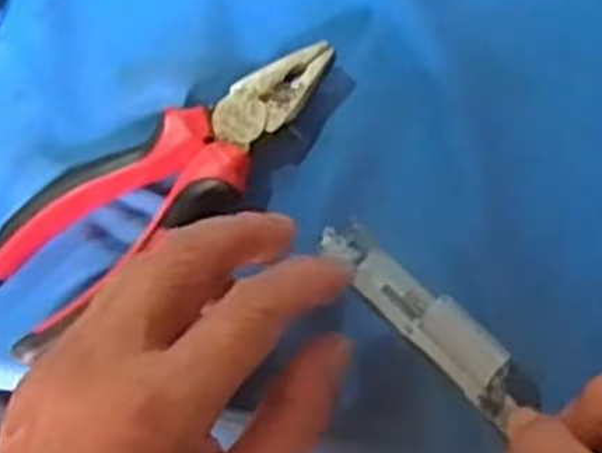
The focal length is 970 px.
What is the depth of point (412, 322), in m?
0.341
